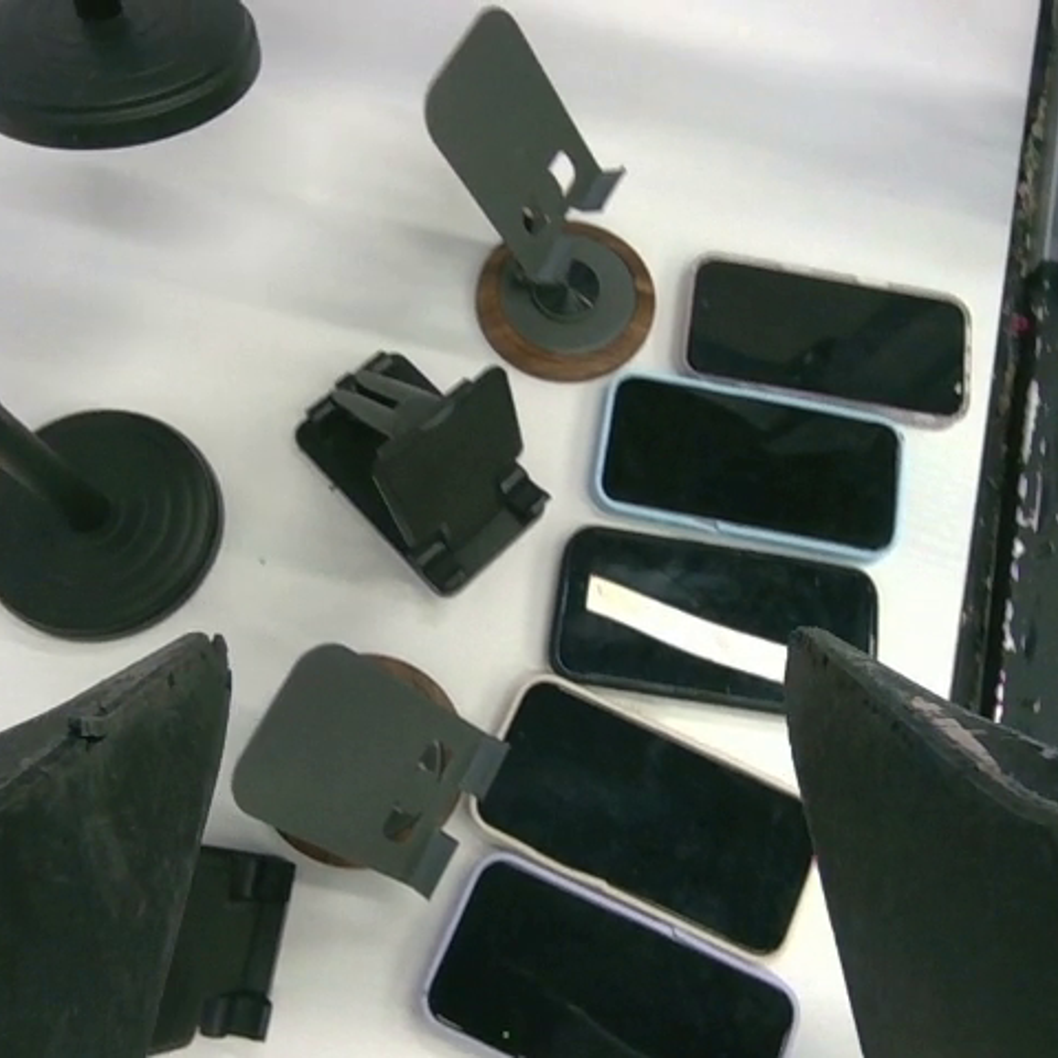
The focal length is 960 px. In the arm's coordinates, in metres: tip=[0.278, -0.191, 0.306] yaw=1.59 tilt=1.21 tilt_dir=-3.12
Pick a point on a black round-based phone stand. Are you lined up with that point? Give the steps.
Black round-based phone stand: pixel (93, 583)
Going straight down, the gripper lands at: (503, 782)
Offset right in the image ≈ -0.184 m
Offset up in the image ≈ 0.087 m
Image right, in the arm's axes = (cos(yaw), sin(yaw)) = (cos(1.59), sin(1.59)) = (-0.019, 1.000)
Image up, in the arm's axes = (-sin(yaw), cos(yaw)) = (-1.000, -0.019)
Move = offset right * image right + offset up * image up = -0.184 * (-0.019, 1.000) + 0.087 * (-1.000, -0.019) = (-0.084, -0.186) m
Target = tip + move = (0.278, -0.191) + (-0.084, -0.186) = (0.194, -0.377) m
Length of the move = sqrt((-0.084)^2 + (-0.186)^2) = 0.204 m
Lined up (within 0.02 m)? 0.204 >= 0.02, so no
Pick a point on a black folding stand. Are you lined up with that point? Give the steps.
Black folding stand: pixel (413, 450)
Going straight down, the gripper lands at: (503, 782)
Offset right in the image ≈ -0.035 m
Offset up in the image ≈ 0.119 m
Image right, in the arm's axes = (cos(yaw), sin(yaw)) = (cos(1.59), sin(1.59)) = (-0.019, 1.000)
Image up, in the arm's axes = (-sin(yaw), cos(yaw)) = (-1.000, -0.019)
Move = offset right * image right + offset up * image up = -0.035 * (-0.019, 1.000) + 0.119 * (-1.000, -0.019) = (-0.118, -0.037) m
Target = tip + move = (0.278, -0.191) + (-0.118, -0.037) = (0.160, -0.228) m
Length of the move = sqrt((-0.118)^2 + (-0.037)^2) = 0.124 m
Lined up (within 0.02 m)? 0.124 >= 0.02, so no
